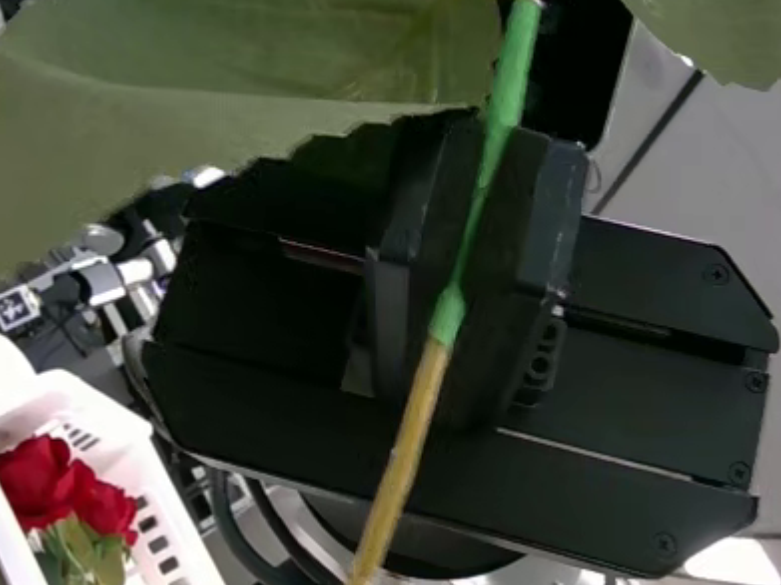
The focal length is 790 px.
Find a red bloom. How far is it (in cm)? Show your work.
Position in the image: (36, 480)
Edges: (22, 442), (61, 519)
Apparent size = sqrt((61 - 22)^2 + (519 - 442)^2) = 86 px
True size ≈ 7.1 cm
Depth = focal length * true size / apparent size = 790 * 7.1 / 86 = 65.2 cm
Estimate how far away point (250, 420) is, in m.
0.148
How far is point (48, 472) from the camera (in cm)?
63.7
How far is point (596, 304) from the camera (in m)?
0.151
